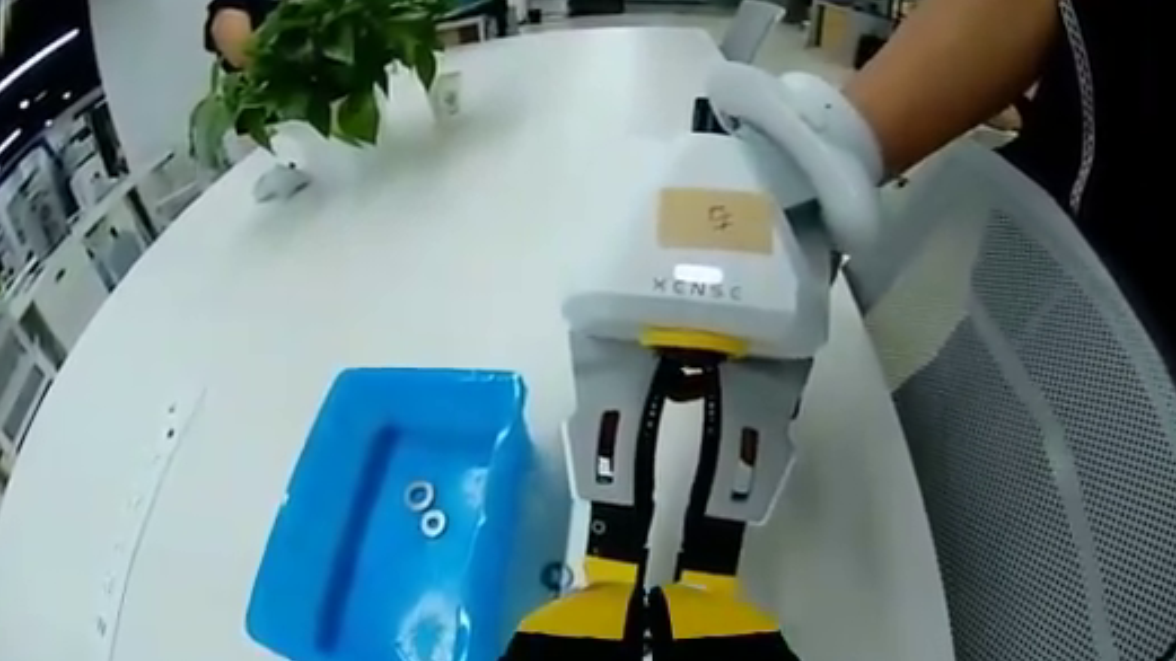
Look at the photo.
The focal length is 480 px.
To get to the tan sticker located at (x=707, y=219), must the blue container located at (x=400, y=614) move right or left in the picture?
Right
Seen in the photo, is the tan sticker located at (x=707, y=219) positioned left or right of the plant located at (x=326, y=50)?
Right
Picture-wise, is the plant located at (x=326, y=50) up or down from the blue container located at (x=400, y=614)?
Up
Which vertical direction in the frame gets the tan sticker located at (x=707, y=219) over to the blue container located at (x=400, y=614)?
Down
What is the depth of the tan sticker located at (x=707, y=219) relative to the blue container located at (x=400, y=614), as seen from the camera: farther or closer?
Closer
